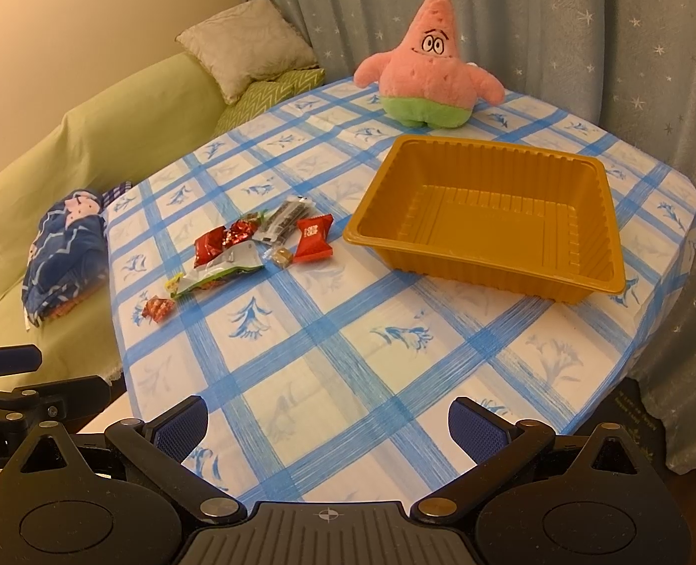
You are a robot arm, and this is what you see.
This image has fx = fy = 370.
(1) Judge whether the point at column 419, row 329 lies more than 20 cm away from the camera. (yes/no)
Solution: Yes
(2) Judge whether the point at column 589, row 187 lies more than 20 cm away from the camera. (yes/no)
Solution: Yes
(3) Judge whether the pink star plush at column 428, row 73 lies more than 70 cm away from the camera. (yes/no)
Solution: No
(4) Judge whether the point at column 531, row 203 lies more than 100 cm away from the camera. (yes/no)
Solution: No
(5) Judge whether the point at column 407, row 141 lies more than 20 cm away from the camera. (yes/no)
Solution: Yes
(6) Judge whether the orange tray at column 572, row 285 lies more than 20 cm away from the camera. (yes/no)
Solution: Yes
